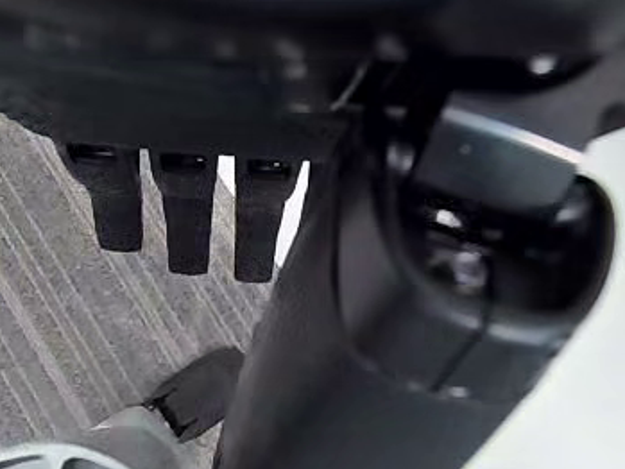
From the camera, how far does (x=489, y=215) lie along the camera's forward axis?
0.061 meters

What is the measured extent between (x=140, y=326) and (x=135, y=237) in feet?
1.737

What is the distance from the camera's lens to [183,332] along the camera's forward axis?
653mm

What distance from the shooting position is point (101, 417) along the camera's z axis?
0.603 metres

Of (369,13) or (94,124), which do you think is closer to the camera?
(369,13)

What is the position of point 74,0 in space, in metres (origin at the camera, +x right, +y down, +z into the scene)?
(-0.021, -0.020, 0.048)

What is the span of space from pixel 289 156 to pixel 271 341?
2.7 centimetres

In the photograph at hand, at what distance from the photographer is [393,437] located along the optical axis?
0.222ft

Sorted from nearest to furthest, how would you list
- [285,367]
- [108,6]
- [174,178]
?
[108,6] → [285,367] → [174,178]

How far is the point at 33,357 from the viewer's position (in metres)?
0.609

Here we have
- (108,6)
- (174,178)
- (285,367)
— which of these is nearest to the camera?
(108,6)

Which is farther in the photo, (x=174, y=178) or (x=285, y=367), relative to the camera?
(x=174, y=178)

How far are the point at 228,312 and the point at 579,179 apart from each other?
0.632m

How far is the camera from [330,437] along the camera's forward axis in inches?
2.80

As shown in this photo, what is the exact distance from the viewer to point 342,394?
66 mm

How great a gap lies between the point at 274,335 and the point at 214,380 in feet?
1.886

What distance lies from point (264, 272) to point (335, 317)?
91 mm

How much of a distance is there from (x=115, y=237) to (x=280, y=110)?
10.1 centimetres

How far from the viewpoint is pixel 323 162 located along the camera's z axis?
2.92 inches

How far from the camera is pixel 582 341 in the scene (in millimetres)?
328

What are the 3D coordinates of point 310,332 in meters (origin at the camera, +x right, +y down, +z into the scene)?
(0.000, 0.012, 0.067)

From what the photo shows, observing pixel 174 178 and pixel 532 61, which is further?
pixel 174 178

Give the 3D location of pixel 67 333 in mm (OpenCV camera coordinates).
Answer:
(-293, 119, 624)
